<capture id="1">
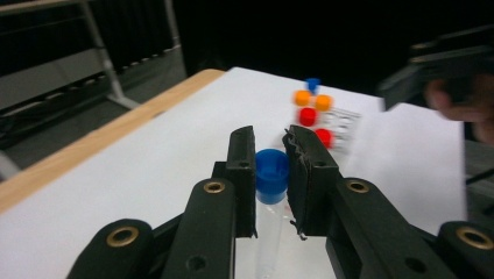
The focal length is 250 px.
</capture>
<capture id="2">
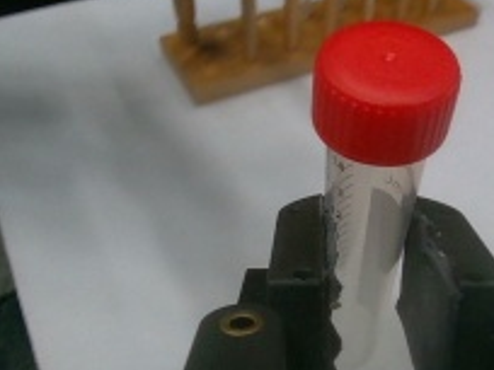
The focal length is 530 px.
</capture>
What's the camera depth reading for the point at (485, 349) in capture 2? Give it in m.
approx. 0.07 metres

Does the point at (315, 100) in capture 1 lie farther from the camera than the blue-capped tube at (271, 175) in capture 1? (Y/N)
Y

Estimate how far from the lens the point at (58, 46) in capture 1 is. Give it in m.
approx. 1.62 metres

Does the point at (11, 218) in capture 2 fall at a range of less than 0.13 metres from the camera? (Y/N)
N

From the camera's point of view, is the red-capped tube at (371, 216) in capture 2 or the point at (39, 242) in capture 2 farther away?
the point at (39, 242) in capture 2

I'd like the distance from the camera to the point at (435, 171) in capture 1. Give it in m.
approx. 0.35 metres

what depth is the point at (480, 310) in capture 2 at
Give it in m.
approx. 0.07 metres

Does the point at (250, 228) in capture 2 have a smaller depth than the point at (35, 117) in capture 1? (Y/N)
Y

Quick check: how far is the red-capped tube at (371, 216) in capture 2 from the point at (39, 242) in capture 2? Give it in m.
approx. 0.24 metres

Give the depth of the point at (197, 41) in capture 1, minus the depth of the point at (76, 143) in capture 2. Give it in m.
1.07 metres

